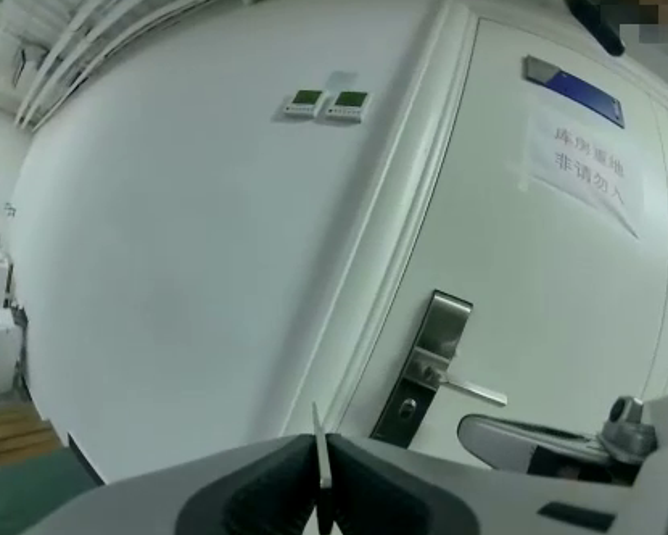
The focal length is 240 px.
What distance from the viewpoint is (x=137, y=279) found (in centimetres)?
57.1

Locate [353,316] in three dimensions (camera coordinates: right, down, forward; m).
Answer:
(0.033, 0.081, 0.400)

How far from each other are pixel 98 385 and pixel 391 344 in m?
0.945

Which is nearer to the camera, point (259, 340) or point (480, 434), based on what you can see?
point (480, 434)

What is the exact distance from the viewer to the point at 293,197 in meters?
0.497

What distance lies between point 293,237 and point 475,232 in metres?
0.331

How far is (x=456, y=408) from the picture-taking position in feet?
1.118

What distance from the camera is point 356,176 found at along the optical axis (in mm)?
473

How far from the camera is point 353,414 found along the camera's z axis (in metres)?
0.373

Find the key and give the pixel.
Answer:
[319,427]

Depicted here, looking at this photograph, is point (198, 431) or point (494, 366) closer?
point (494, 366)

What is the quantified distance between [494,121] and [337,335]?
21.24 inches

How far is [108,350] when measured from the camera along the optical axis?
1.821 feet

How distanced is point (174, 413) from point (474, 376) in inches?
26.07

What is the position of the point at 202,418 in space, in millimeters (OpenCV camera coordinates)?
(-301, 334, 434)

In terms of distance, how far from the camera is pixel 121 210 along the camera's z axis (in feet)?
2.185

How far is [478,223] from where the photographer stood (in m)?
0.406

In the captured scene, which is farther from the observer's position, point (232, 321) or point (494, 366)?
point (232, 321)
